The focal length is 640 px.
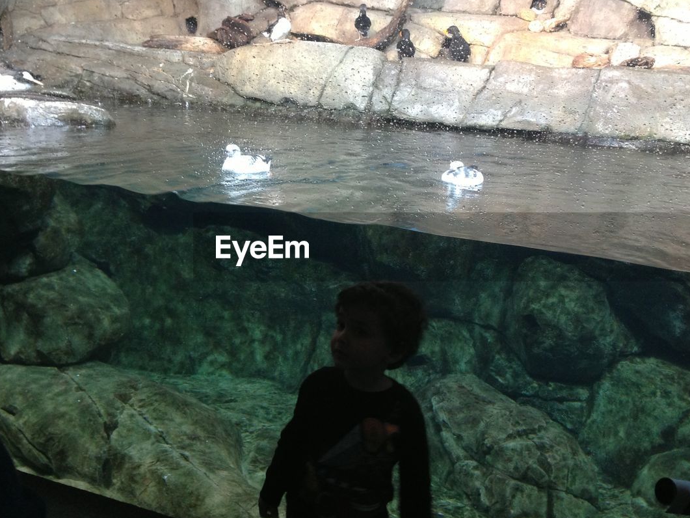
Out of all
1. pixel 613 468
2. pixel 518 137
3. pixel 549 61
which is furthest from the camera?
pixel 549 61

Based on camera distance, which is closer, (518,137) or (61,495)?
(61,495)

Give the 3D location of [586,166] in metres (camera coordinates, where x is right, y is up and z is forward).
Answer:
(2.51, 0.96, 6.72)

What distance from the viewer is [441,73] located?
9.53 metres

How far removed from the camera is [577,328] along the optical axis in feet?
8.92

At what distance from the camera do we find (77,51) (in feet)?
33.4

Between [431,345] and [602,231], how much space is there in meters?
1.72

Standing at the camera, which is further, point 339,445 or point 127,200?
point 127,200

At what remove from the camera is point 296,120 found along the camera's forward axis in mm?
8982

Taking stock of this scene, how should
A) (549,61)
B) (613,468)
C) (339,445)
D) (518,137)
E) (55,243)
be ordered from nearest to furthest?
(339,445)
(613,468)
(55,243)
(518,137)
(549,61)

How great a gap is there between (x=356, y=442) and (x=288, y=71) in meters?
8.60

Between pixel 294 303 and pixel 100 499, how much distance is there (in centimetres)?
118

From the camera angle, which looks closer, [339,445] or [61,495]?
[339,445]

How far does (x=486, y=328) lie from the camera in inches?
105

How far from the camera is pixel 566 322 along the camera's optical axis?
2.71 meters

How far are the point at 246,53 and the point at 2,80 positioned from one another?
138 inches

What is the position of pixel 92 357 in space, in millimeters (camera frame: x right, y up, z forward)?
(-1234, -482, 3075)

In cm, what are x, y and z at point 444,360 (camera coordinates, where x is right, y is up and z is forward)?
(39, -40, 254)

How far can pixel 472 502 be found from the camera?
253 cm

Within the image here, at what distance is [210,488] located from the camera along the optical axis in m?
2.67

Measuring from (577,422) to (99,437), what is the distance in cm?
206

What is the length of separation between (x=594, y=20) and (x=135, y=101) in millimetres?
9111

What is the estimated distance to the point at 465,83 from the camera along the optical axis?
9.41 m
